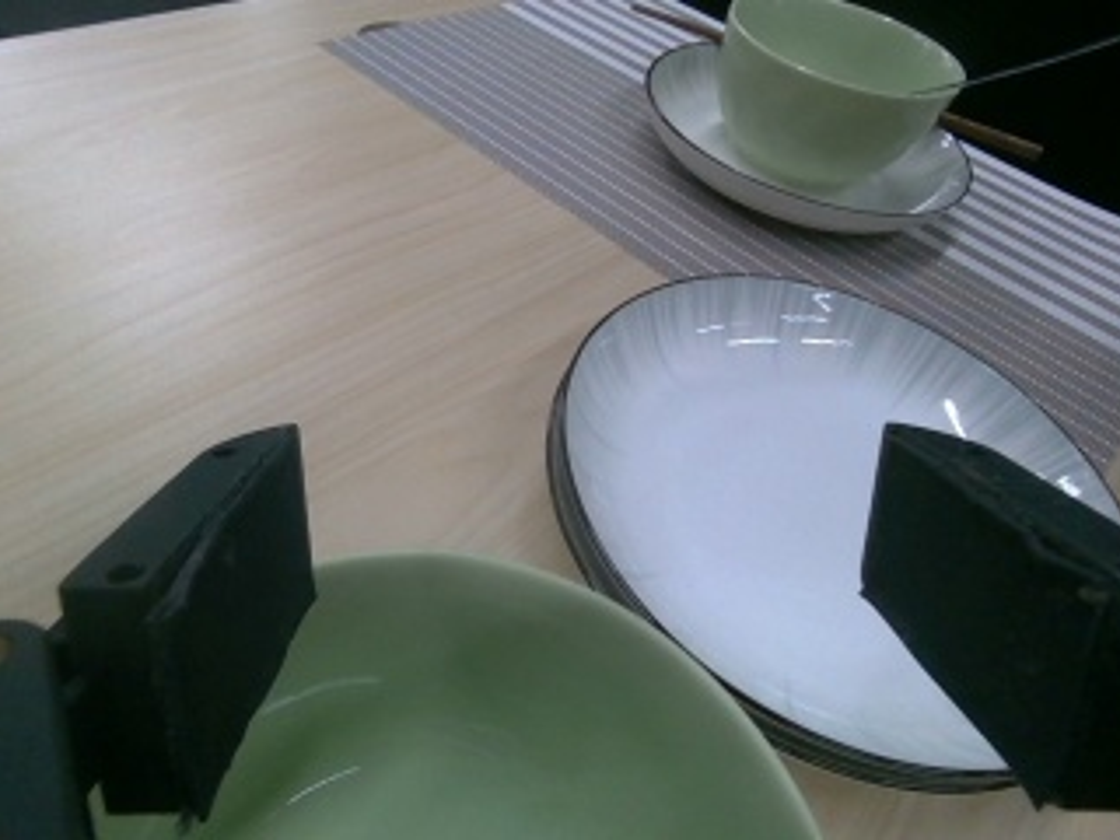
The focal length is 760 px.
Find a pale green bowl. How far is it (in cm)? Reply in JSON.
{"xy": [841, 47], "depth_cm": 42.2}
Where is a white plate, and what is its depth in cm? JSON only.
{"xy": [915, 190], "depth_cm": 40.6}
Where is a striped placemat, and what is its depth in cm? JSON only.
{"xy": [1062, 288], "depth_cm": 39.5}
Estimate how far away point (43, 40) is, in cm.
39.6
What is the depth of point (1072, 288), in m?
0.397
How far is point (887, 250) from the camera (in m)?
0.391
